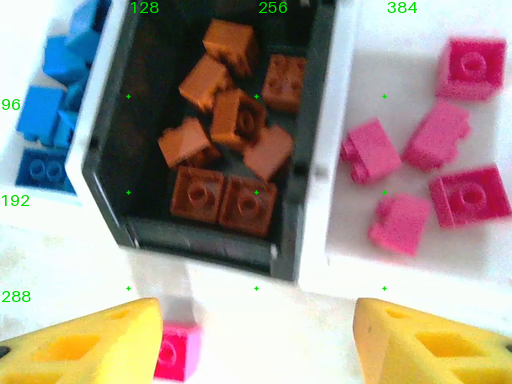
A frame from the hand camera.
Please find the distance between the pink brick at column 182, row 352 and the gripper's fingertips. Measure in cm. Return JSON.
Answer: {"estimate_cm": 12.9}
